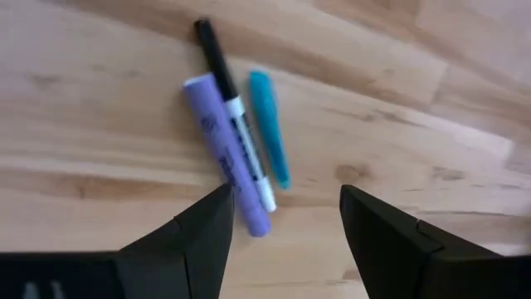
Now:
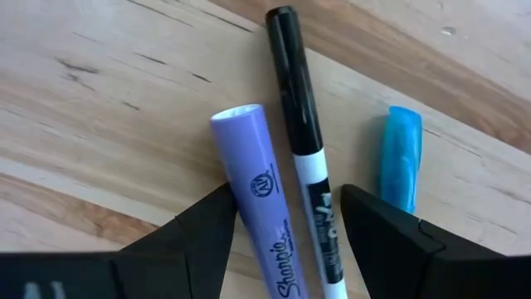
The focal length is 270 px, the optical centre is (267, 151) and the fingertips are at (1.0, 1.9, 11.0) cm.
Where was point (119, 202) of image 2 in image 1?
[99, 169]
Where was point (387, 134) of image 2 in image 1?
[253, 89]
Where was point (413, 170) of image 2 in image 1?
[270, 106]
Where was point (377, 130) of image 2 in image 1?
[249, 87]
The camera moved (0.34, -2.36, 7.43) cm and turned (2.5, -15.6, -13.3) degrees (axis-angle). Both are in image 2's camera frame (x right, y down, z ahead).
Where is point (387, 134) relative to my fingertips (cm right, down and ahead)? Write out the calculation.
Same point in image 1: (253, 89)
Lens distortion: small
Without the rotation = (253, 89) rotated by (-2.5, 15.6, 13.3) degrees = (340, 107)
Shift in x = 340 - 387 = -47 px
Pixels from centre = 340 - 267 = 73 px
Depth = (focal length * move right - pixels from centre * move ahead) / shift = (270 * 0.34 - 73 * 7.43) / (-47) = (91.8 - 542.39) / (-47) = -450.59 / (-47) = 9.6 cm
Right of the camera = (x - centre x) * depth / focal length = (387 - 267) * 9.6 / 270 = 4.3 cm
Down from the camera = (y - centre y) * depth / focal length = (134 - 151) * 9.6 / 270 = -0.6 cm
From the fingertips = (right, down, depth) - fingertips = (4.3, -0.6, 9.6) - (1.0, 1.9, 11.0) = (3.3, -2.5, -1.4) cm
Is that point where the fingertips would close? no
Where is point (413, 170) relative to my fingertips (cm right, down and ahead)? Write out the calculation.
Same point in image 1: (270, 106)
Lens distortion: small
Without the rotation = (270, 106) rotated by (-2.5, 15.6, 13.3) degrees = (354, 127)
Shift in x = 354 - 413 = -59 px
Pixels from centre = 354 - 267 = 87 px
Depth = (focal length * move right - pixels from centre * move ahead) / shift = (270 * 0.34 - 87 * 7.43) / (-59) = (91.8 - 646.41) / (-59) = -554.61 / (-59) = 9.4 cm
Right of the camera = (x - centre x) * depth / focal length = (413 - 267) * 9.4 / 270 = 5.1 cm
Down from the camera = (y - centre y) * depth / focal length = (170 - 151) * 9.4 / 270 = 0.7 cm
From the fingertips = (right, down, depth) - fingertips = (5.1, 0.7, 9.4) - (1.0, 1.9, 11.0) = (4.1, -1.2, -1.6) cm
Is that point where the fingertips would close? maybe
